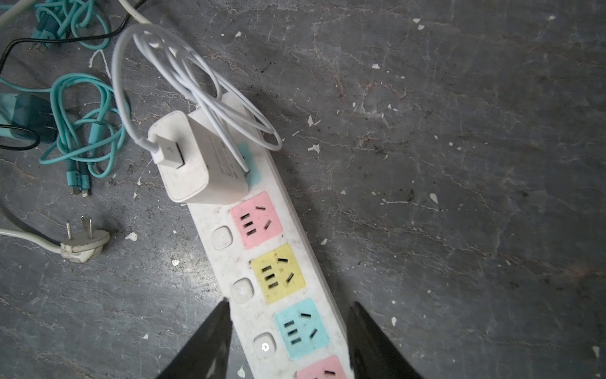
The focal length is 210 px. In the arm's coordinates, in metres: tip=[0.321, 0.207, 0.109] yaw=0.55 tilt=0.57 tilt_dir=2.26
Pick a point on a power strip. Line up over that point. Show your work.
Power strip: pixel (210, 223)
Going straight down, the gripper lands at: (301, 270)
Gap right in the picture ≈ -0.073 m
Gap up in the picture ≈ 0.032 m
Picture right, in the arm's axes = (cos(yaw), sin(yaw)) = (cos(0.55), sin(0.55)) = (0.853, 0.523)
Picture up, in the arm's axes = (-sin(yaw), cos(yaw)) = (-0.523, 0.853)
Move = gap right × picture right + gap up × picture up = -0.073 × (0.853, 0.523) + 0.032 × (-0.523, 0.853) = (-0.079, -0.011) m
New position = tip + move = (0.321, 0.207) + (-0.079, -0.011) = (0.242, 0.196) m
Distance to move = √((-0.079)² + (-0.011)²) = 0.080 m
Lined up before moving (within 0.02 m)? 0.080 ≥ 0.02, so no
